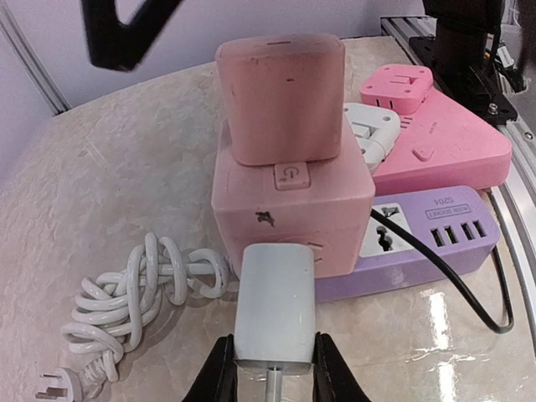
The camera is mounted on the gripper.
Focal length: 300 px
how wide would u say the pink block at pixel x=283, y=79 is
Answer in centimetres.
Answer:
3.9cm
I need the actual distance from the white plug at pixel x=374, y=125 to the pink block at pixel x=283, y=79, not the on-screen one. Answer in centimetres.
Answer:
13.1cm
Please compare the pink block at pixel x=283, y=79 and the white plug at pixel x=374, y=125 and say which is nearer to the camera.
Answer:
the pink block
